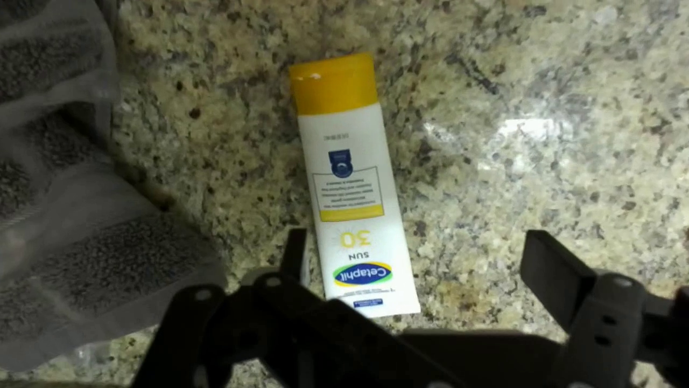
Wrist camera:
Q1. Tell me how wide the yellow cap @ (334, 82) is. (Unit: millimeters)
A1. 25 millimeters

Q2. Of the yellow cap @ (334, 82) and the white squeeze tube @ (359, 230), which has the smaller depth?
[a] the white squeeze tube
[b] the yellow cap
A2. b

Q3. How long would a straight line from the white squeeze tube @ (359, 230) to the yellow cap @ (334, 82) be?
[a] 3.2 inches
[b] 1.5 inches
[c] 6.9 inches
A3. a

